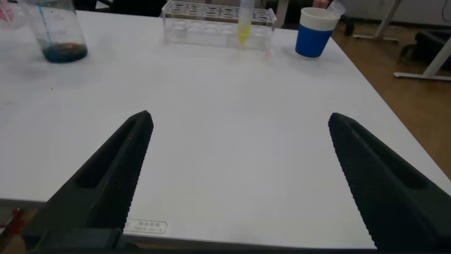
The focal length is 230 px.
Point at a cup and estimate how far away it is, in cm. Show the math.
Position in the image: (318, 22)
Edges: (298, 30), (330, 35)
Span in the image = √((330 - 298)² + (35 - 30)²) = 32 px
Physical span ≈ 6.3 cm
Depth = focal length × physical span / span in the image = 230 × 6.3 / 32 = 45.3 cm
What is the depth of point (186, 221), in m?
0.220
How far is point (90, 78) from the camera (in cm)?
39.4
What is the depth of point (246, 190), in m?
0.251
